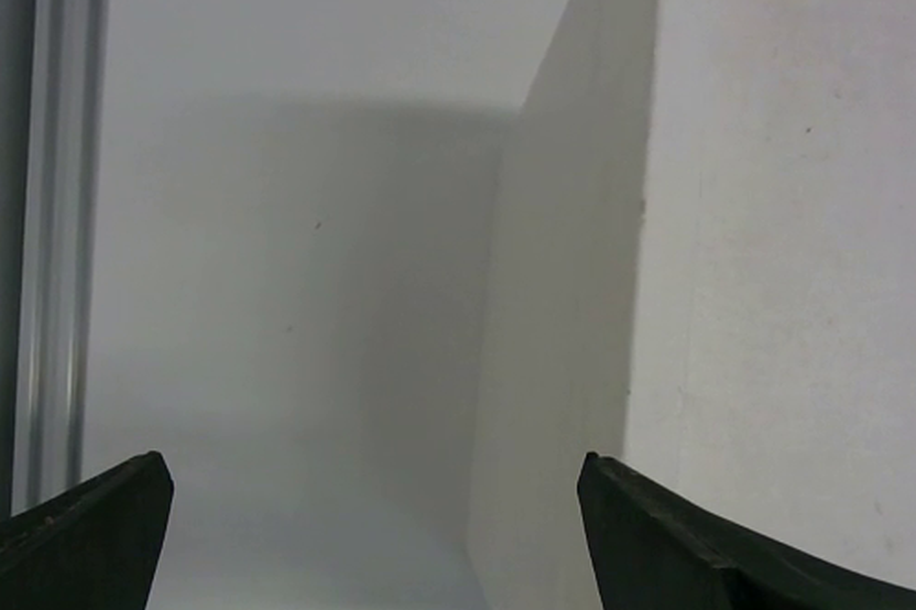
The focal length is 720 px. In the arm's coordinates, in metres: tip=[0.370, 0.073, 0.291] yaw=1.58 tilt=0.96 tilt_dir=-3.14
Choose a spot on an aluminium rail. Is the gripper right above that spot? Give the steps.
Aluminium rail: at (59, 217)
Going straight down, the gripper lands at: (389, 454)
Gap right in the picture ≈ -0.218 m
Gap up in the picture ≈ 0.158 m
Picture right, in the arm's axes = (cos(yaw), sin(yaw)) = (cos(1.58), sin(1.58)) = (-0.009, 1.000)
Picture up, in the arm's axes = (-sin(yaw), cos(yaw)) = (-1.000, -0.009)
Move = gap right × picture right + gap up × picture up = -0.218 × (-0.009, 1.000) + 0.158 × (-1.000, -0.009) = (-0.156, -0.219) m
Goal = tip + move = (0.370, 0.073) + (-0.156, -0.219) = (0.214, -0.146) m
Distance to move = √((-0.156)² + (-0.219)²) = 0.269 m
Lined up (within 0.02 m)? 0.269 ≥ 0.02, so no
